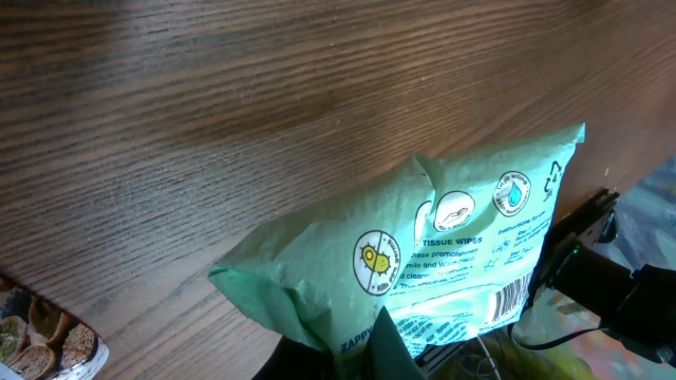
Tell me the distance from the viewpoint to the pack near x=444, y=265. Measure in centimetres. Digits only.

9.4

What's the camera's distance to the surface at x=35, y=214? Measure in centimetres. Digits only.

12.0

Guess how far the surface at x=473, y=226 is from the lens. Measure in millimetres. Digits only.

91

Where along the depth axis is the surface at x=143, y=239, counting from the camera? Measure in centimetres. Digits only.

14.5

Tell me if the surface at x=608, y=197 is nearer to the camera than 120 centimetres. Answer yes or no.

Yes

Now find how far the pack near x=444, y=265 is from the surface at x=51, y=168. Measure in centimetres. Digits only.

13.3

